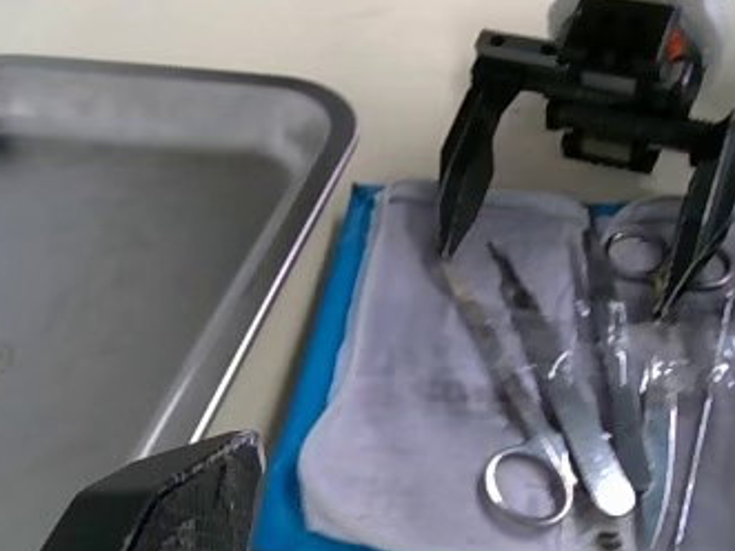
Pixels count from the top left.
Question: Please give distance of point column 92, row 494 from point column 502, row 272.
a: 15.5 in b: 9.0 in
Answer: b

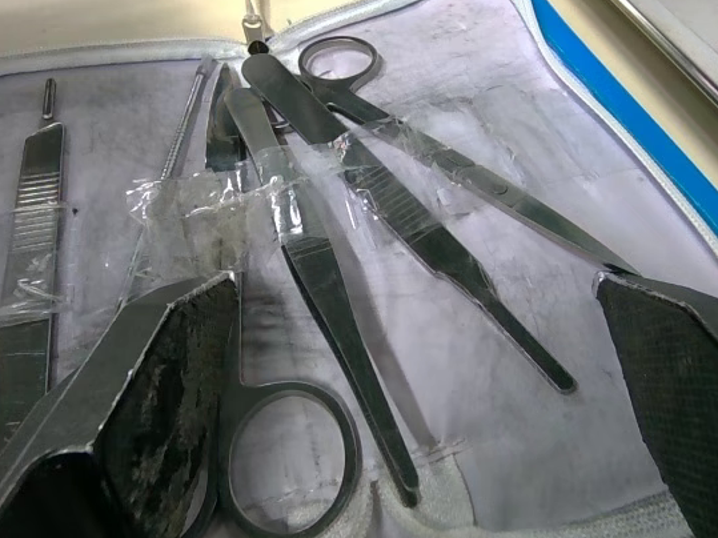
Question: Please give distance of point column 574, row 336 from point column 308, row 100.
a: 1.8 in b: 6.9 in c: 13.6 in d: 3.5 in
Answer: d

